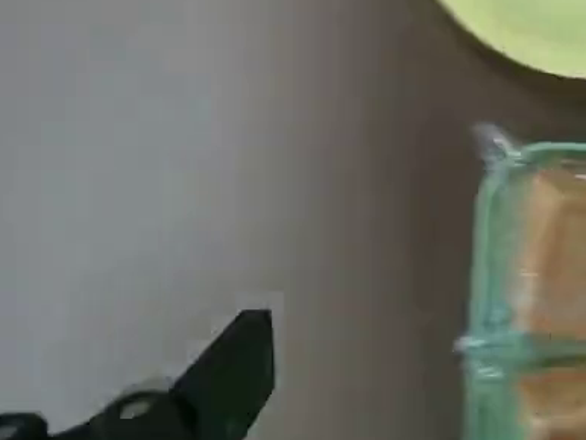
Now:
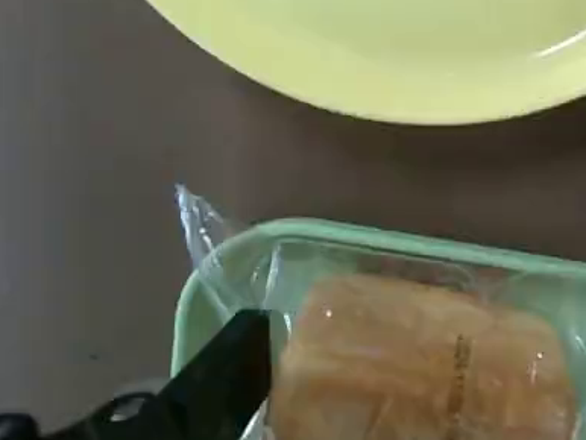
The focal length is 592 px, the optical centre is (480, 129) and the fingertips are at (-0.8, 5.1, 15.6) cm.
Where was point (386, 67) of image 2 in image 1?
[576, 49]
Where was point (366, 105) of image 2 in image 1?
[568, 70]
